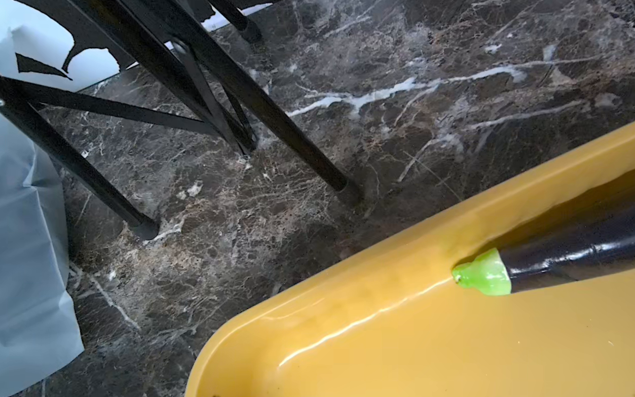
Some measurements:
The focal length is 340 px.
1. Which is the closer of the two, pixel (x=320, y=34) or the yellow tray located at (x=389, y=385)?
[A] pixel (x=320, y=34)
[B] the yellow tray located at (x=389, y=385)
[B]
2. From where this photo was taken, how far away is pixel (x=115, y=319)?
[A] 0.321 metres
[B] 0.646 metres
[A]
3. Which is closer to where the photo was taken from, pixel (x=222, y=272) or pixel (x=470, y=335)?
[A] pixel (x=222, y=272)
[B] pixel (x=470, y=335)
[B]
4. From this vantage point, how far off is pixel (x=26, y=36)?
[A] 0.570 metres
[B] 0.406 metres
[B]
